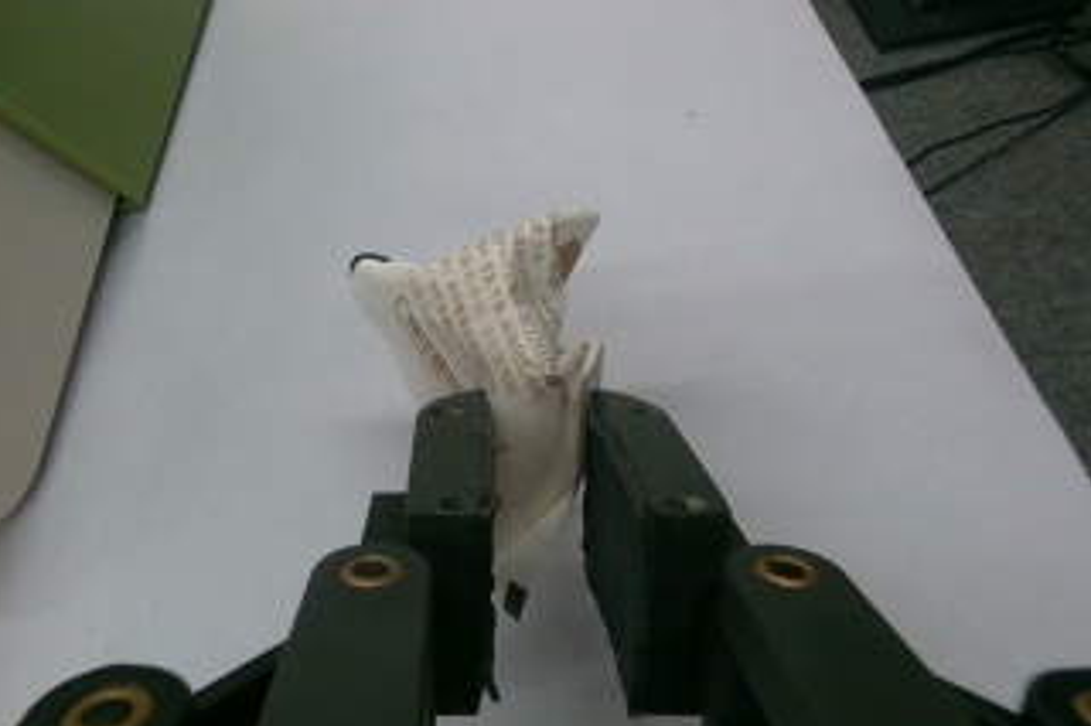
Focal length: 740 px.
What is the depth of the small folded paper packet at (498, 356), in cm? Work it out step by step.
Real size ≈ 4.1 cm
Edge pixels: (473, 244), (543, 553)
Size in pixels = √((543 − 473)² + (553 − 244)²) = 317 px
Distance = focal length × real size ÷ size in pixels = 740 × 4.1 ÷ 317 = 9.6 cm
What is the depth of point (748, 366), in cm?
14.2
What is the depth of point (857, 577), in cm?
11.9
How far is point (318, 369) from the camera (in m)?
0.16
